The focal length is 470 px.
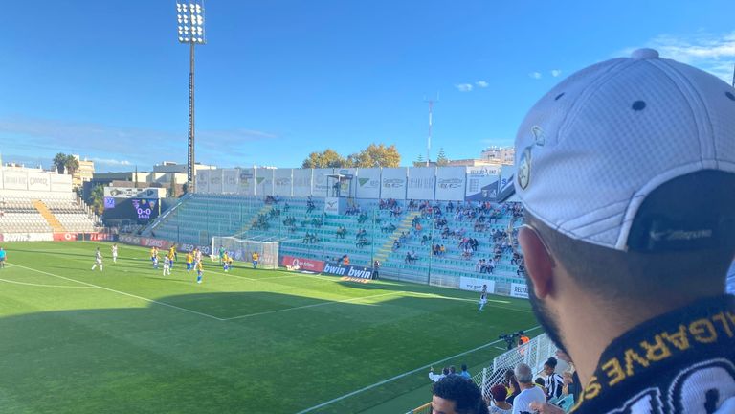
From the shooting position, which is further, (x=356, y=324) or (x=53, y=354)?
(x=356, y=324)

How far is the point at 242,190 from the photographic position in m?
56.5

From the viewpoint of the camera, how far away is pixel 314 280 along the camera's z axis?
32281 mm

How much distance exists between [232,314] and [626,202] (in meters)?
21.8

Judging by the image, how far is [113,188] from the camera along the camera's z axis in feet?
191

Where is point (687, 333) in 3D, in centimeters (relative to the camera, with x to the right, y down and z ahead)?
(84, 33, 123)

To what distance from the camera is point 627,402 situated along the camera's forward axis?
1202 millimetres

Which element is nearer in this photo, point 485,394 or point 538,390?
point 538,390

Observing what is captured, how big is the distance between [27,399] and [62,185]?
6251 centimetres

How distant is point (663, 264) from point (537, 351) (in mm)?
13283

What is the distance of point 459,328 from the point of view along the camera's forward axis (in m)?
20.8

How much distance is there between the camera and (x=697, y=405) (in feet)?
3.82

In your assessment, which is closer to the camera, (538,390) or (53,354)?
(538,390)

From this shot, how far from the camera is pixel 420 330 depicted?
20188mm

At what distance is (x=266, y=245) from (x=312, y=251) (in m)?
4.90

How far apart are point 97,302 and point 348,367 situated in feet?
47.7

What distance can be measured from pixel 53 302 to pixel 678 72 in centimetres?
2694

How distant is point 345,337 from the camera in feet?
60.9

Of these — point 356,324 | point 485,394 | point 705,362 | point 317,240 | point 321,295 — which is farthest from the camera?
point 317,240

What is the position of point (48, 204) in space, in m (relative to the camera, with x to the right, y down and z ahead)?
(-41.13, -0.31, 60.75)

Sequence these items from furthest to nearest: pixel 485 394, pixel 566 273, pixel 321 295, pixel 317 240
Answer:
1. pixel 317 240
2. pixel 321 295
3. pixel 485 394
4. pixel 566 273

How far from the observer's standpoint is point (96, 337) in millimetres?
17266

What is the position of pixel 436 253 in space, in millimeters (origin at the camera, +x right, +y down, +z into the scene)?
(5422, 3627, 36844)
